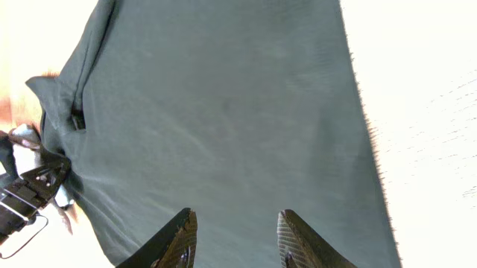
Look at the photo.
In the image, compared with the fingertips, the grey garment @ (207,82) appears higher.
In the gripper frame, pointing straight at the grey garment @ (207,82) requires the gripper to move up.
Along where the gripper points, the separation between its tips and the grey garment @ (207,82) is 5.3 inches.
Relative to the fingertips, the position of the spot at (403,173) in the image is higher.
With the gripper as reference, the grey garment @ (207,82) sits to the left.
